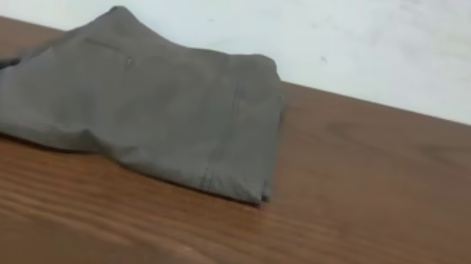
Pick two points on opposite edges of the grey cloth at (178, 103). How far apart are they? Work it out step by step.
Actual size ≈ 25.6 cm
Edges: (15, 57), (276, 131)
Size in the image = √((276 − 15)² + (131 − 57)²) = 271 px
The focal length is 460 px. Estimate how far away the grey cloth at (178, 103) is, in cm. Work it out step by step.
Depth = focal length × actual size ÷ size in the image = 460 × 25.6 ÷ 271 = 43.5 cm
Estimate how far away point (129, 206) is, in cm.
35.4
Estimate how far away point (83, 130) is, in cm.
37.6
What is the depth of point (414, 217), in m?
0.415
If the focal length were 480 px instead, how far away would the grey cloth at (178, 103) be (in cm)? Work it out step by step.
Depth = focal length × actual size ÷ size in the image = 480 × 25.6 ÷ 271 = 45.3 cm
